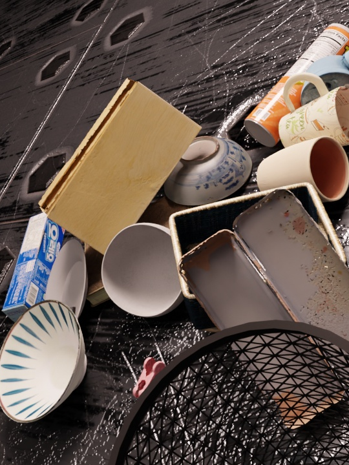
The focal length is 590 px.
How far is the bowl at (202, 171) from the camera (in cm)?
94.7
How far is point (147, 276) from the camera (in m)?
0.82
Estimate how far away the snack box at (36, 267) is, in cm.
109.3
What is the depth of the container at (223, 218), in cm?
72.6
